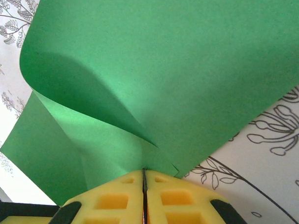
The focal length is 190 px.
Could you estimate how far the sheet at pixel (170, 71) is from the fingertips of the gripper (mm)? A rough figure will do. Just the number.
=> 55
